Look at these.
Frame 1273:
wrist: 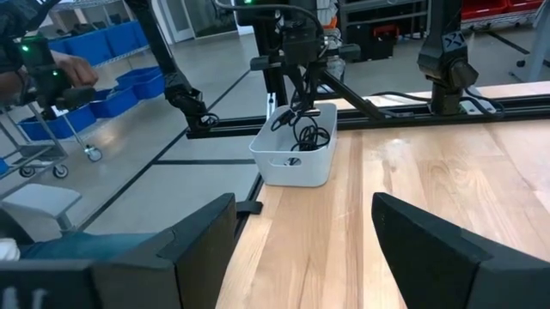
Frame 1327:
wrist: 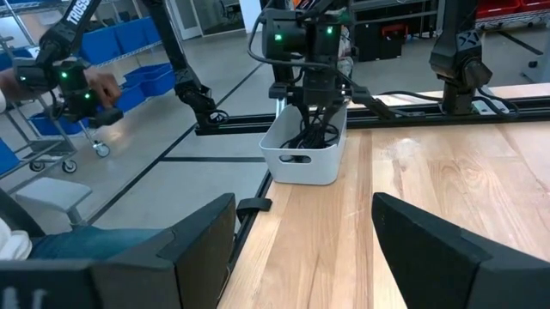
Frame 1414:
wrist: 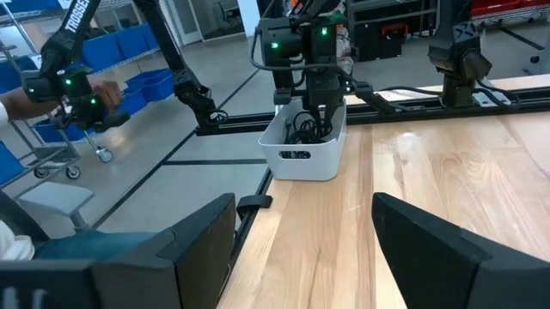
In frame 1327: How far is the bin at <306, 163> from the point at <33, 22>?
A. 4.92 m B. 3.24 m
B
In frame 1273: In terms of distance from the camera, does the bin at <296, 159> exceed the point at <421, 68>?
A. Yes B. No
B
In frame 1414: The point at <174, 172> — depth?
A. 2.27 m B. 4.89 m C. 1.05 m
A
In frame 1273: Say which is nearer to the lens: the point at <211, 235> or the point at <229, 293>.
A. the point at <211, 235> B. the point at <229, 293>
A
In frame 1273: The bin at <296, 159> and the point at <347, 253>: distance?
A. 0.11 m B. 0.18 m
B
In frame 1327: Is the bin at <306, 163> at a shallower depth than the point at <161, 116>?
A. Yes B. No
A
